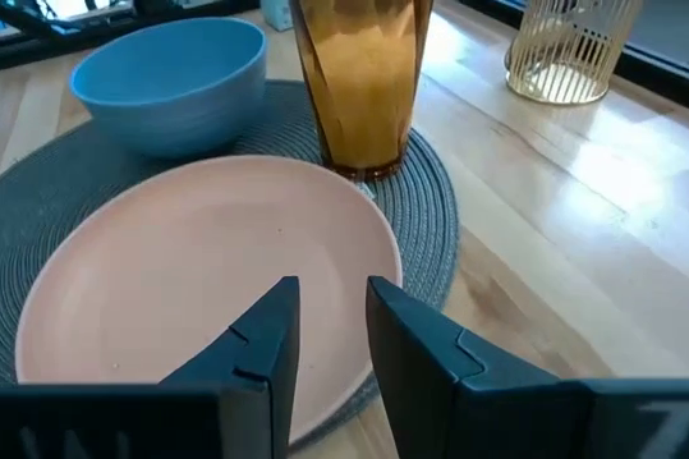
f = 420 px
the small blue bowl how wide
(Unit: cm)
12.4

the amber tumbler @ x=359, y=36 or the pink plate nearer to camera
amber tumbler

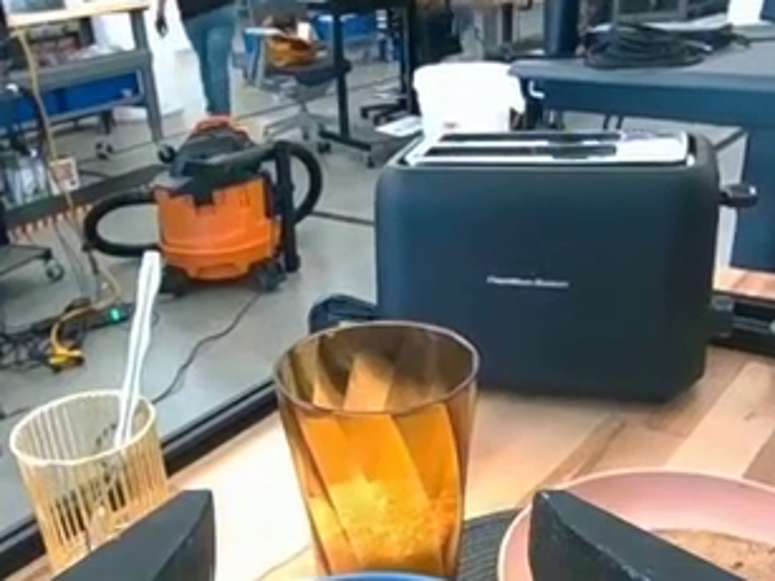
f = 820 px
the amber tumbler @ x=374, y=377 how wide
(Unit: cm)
7.8

